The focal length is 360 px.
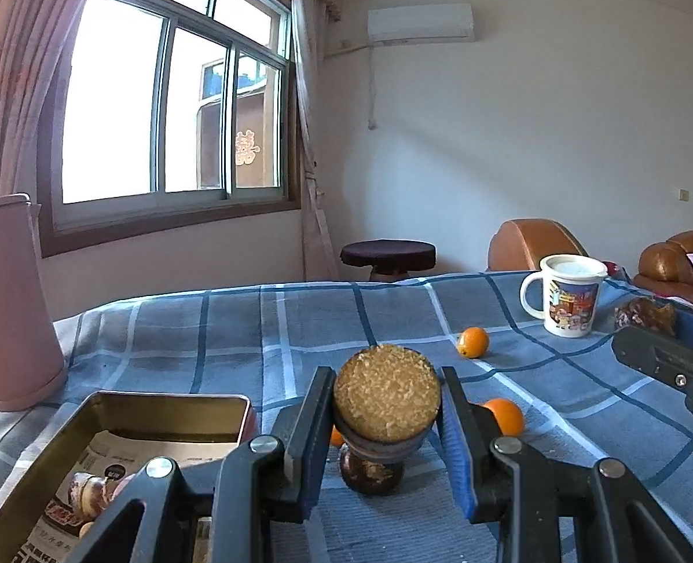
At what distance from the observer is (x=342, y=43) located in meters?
2.404

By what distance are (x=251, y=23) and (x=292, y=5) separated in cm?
31.3

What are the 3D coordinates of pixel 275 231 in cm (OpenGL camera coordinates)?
(-45.7, 32.0, -224.8)

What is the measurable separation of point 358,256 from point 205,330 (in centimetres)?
181.6

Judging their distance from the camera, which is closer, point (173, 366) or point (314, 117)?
point (173, 366)

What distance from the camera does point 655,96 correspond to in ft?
5.422

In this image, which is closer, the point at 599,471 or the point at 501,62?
the point at 599,471

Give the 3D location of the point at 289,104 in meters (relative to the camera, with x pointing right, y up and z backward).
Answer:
(-0.430, 1.251, -2.291)

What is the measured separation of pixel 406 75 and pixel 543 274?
8.029ft

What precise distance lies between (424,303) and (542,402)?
0.234 m

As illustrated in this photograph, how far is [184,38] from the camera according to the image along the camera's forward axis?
1333 mm

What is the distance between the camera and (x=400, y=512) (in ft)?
0.605

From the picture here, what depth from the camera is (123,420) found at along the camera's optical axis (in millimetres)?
243

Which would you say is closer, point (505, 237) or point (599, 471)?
point (599, 471)

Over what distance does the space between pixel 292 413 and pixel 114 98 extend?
155.8cm

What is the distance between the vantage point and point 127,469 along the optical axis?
0.676ft

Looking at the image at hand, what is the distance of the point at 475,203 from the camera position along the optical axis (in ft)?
7.882

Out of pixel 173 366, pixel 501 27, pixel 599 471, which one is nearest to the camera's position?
pixel 599 471

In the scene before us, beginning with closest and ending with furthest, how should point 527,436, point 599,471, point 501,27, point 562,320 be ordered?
1. point 599,471
2. point 527,436
3. point 562,320
4. point 501,27

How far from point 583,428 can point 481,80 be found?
8.536ft

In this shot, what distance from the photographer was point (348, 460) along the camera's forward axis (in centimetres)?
20.6

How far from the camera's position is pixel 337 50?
95.14 inches

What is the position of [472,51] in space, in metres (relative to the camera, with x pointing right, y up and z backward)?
(0.880, 1.708, -2.104)
